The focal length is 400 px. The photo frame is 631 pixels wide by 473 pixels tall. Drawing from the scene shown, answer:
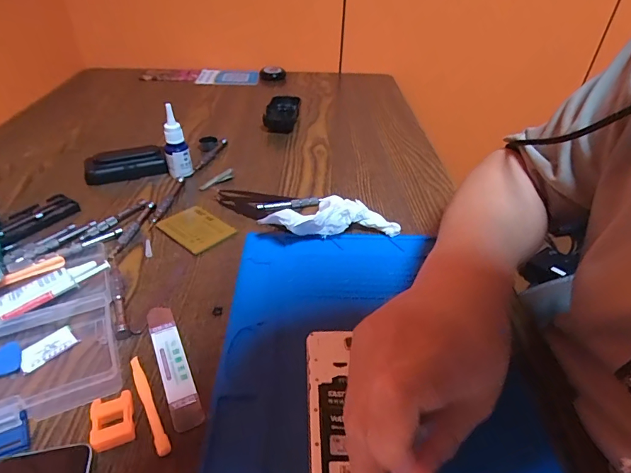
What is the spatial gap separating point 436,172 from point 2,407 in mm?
514

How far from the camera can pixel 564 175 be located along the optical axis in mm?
338

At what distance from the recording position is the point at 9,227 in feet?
1.44

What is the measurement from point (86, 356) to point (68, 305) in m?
0.05

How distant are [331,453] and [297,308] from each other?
131 mm

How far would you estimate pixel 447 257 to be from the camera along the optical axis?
0.27 meters

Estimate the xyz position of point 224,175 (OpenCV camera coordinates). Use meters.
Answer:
(-0.121, -0.082, 0.541)

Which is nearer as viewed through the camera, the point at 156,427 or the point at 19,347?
the point at 156,427

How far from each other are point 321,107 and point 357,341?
600mm

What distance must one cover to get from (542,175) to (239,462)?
330 millimetres

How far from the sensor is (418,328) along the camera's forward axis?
202 mm

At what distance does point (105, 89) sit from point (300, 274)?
60.2 cm

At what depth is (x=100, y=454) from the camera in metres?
0.26

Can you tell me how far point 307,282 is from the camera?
1.271 ft

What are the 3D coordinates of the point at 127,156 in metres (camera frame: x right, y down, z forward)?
(-0.247, -0.105, 0.532)

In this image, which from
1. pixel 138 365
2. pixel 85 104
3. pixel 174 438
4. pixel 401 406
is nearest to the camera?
pixel 401 406

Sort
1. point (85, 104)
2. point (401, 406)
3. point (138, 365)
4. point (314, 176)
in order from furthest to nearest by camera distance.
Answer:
point (85, 104) → point (314, 176) → point (138, 365) → point (401, 406)

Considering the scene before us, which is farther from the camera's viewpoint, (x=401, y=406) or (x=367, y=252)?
(x=367, y=252)

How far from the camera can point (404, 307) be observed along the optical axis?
22.5cm

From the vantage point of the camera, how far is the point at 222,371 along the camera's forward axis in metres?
0.31

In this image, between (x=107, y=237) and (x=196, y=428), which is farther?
(x=107, y=237)

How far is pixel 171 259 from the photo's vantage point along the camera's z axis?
0.41 metres

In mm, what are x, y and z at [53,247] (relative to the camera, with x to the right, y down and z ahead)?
(-268, 11, 414)
